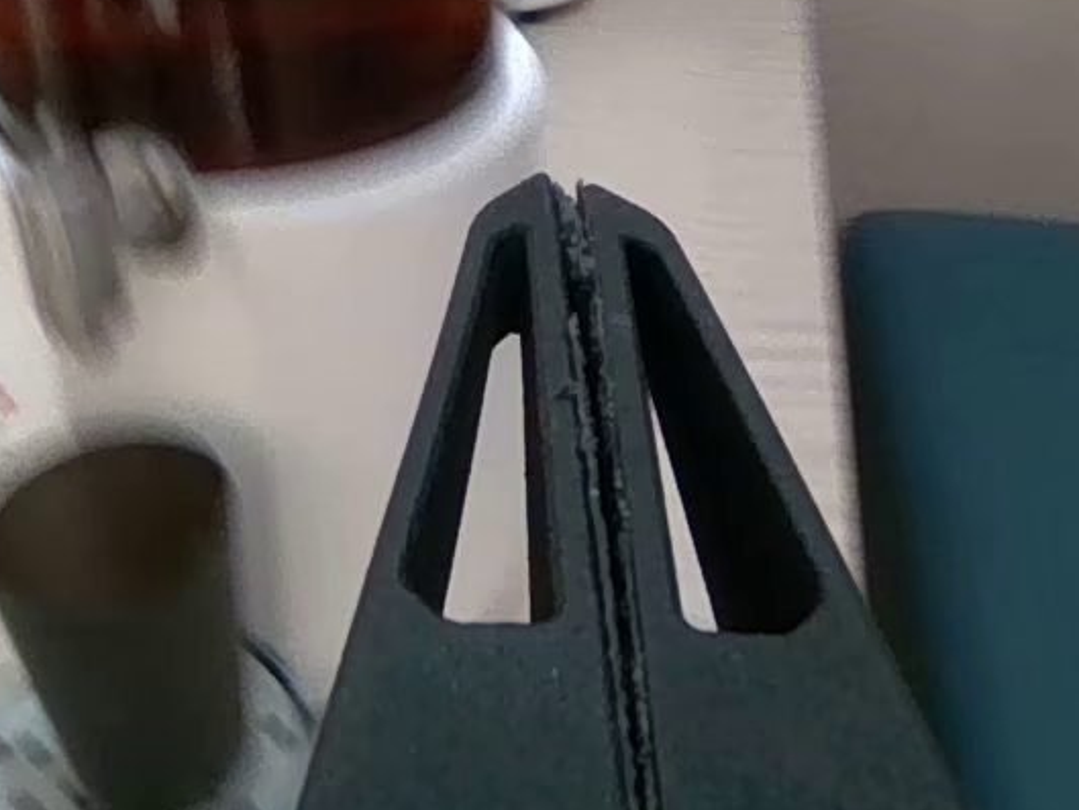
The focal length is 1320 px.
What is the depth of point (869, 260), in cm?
137.3
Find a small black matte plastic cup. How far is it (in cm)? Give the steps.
Position in the image: (98, 541)
Edges: (71, 452), (222, 785)
Size in the image = √((222 - 71)² + (785 - 452)²) = 366 px
Actual size ≈ 11.7 cm
Depth = focal length × actual size / size in the image = 1320 × 11.7 / 366 = 42.2 cm
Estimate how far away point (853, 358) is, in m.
1.284
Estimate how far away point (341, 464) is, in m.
0.445
